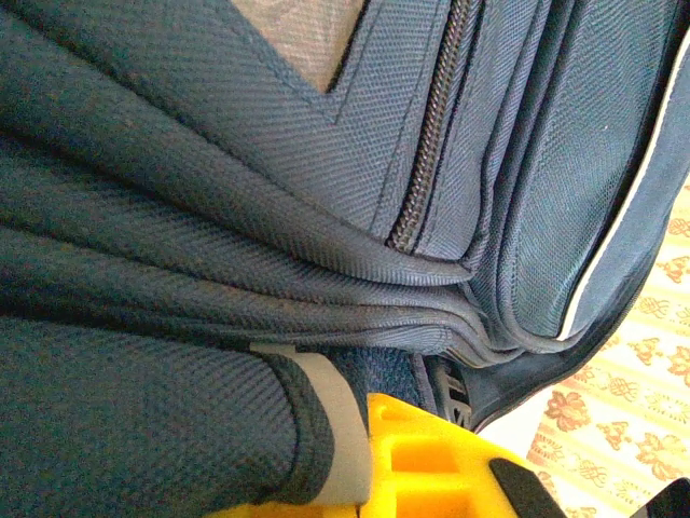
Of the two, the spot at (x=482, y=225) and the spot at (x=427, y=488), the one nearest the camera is the spot at (x=427, y=488).
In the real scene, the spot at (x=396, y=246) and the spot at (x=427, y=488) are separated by 58 mm, point to point.
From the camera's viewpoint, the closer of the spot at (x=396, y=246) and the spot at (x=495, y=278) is the spot at (x=396, y=246).
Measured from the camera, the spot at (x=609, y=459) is 631 mm away.
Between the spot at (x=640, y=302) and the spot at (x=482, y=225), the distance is 699 mm.
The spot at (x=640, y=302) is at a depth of 676 mm.
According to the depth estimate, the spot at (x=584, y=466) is 646 mm from the camera.
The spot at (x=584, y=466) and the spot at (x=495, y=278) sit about 671 mm from each other.
